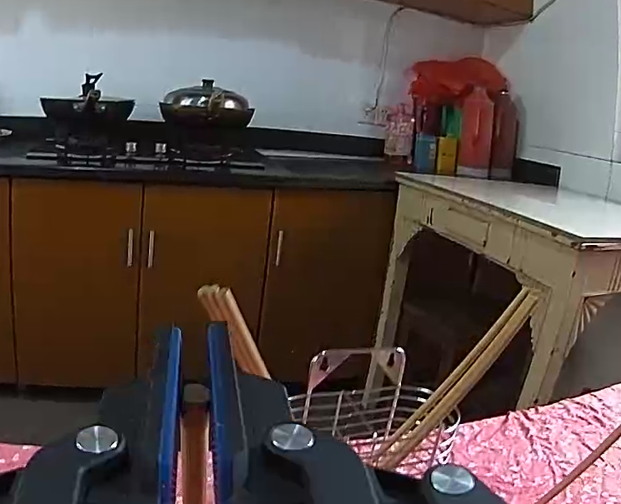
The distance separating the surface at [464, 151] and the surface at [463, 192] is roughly 0.73 m.
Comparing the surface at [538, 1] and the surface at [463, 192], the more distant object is the surface at [538, 1].
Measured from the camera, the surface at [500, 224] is 1.10 m away.
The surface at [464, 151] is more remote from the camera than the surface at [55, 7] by 0.39 m.
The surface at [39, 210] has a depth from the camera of 1.24 m.
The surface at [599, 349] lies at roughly 1.66 m from the camera.
